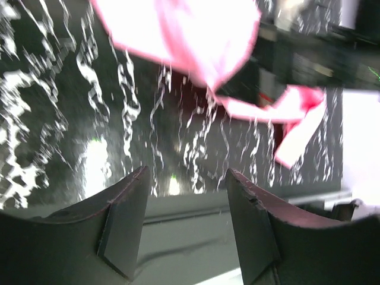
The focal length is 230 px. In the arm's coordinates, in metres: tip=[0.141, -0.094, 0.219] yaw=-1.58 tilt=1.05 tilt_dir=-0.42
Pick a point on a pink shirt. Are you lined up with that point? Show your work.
Pink shirt: at (177, 29)
Going straight down, the gripper lands at: (103, 164)
Offset right in the picture ≈ 0.111 m
Offset up in the picture ≈ 0.227 m
Picture right, in the arm's axes = (cos(yaw), sin(yaw)) = (cos(-1.58), sin(-1.58)) = (-0.009, -1.000)
Picture up, in the arm's axes = (-sin(yaw), cos(yaw)) = (1.000, -0.009)
Move = offset right * picture right + offset up * picture up = 0.111 * (-0.009, -1.000) + 0.227 * (1.000, -0.009) = (0.226, -0.113) m
New position = tip + move = (0.141, -0.094) + (0.226, -0.113) = (0.367, -0.207) m
Distance to move = sqrt(0.226^2 + (-0.113)^2) = 0.253 m
Lined up (within 0.02 m)? 0.253 >= 0.02, so no
